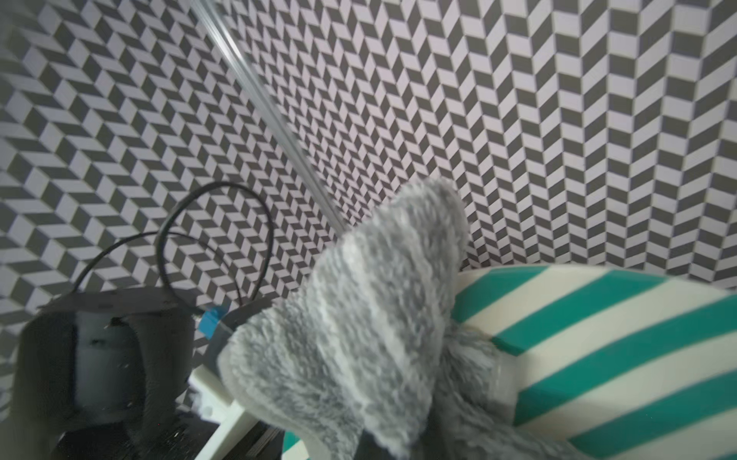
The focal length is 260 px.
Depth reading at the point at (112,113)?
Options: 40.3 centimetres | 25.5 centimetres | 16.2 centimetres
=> 40.3 centimetres
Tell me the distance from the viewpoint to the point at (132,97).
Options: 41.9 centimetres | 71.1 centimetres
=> 41.9 centimetres
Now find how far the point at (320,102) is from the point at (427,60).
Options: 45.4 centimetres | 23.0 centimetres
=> 23.0 centimetres
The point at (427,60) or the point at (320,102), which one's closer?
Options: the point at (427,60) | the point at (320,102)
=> the point at (427,60)
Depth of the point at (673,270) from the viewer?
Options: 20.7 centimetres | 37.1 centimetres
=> 37.1 centimetres
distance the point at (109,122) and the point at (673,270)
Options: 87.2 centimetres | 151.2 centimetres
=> 87.2 centimetres
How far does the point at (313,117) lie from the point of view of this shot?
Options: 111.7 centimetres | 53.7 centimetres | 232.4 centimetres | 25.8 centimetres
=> 53.7 centimetres
